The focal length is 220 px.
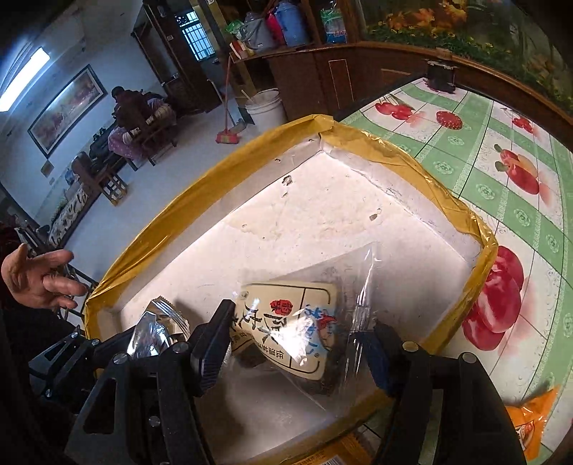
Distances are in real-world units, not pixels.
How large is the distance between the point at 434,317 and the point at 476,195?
0.424 ft

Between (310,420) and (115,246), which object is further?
(115,246)

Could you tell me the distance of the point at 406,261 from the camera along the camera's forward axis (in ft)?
0.451

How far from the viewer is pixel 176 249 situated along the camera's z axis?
0.182 meters

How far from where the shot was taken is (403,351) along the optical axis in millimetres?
71

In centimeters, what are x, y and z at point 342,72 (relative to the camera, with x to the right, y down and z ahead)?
(28.8, -99.5, 94.8)

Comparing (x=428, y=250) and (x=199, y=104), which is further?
(x=199, y=104)

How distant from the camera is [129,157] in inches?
88.87

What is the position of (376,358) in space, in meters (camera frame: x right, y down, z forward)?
(0.034, 0.045, 0.076)

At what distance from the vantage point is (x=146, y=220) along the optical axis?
1.686 metres

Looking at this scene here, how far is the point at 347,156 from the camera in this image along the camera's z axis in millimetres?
178

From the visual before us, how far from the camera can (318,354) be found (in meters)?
0.083

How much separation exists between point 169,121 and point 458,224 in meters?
3.251

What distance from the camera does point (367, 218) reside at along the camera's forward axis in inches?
6.37

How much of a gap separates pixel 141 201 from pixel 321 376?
2.503 m

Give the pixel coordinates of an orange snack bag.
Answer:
[534, 426]

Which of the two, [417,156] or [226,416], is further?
[417,156]

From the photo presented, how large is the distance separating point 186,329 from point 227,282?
51 millimetres
